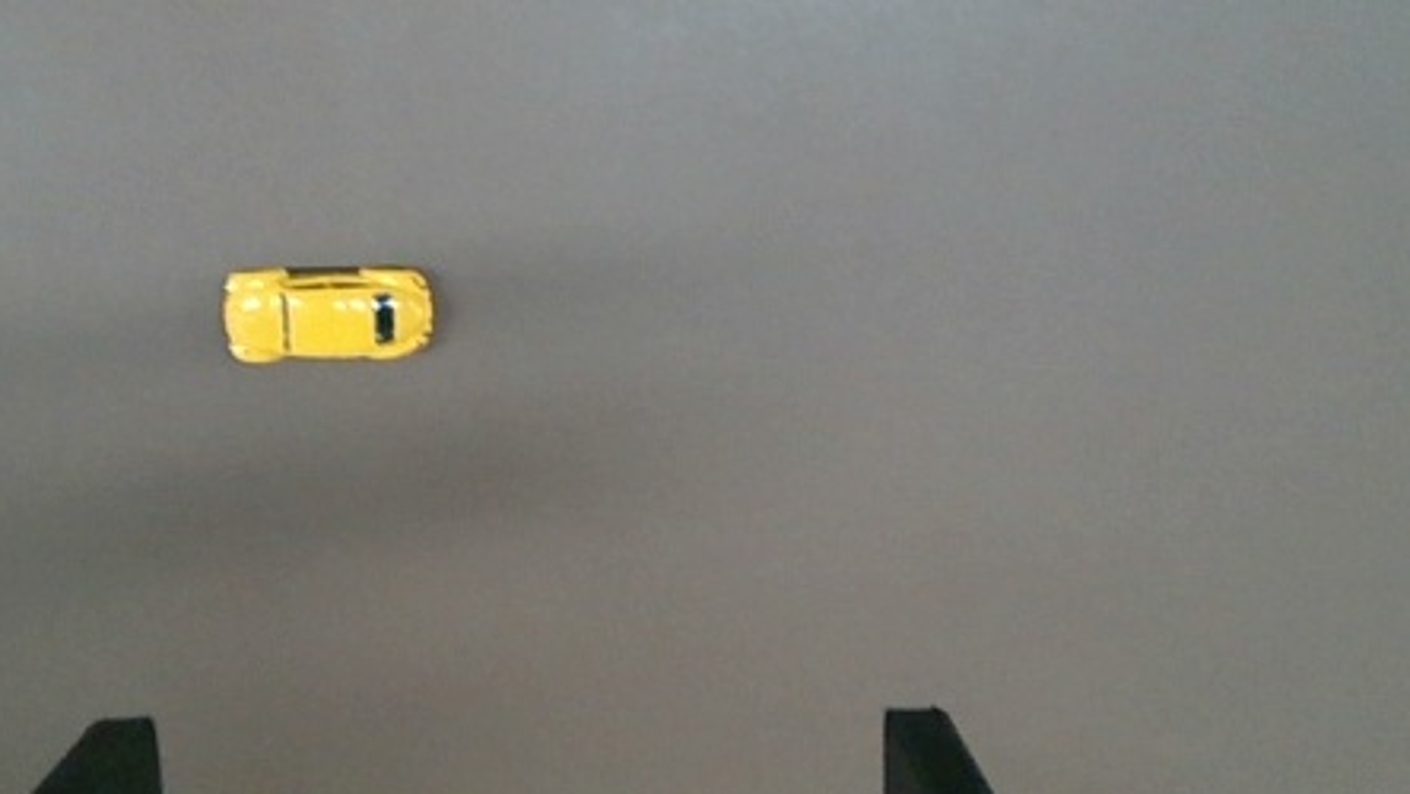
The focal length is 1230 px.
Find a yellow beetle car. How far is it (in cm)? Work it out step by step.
Position in the image: (287, 312)
Edge pixels: (226, 318), (432, 312)
Size in pixels = √((432 − 226)² + (318 − 312)²) = 206 px
Actual size ≈ 10.3 cm
Distance from the camera = focal length × actual size ÷ size in pixels = 1230 × 10.3 ÷ 206 = 61.5 cm
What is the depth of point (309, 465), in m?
0.66
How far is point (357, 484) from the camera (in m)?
0.66
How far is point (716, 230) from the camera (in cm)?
63.4
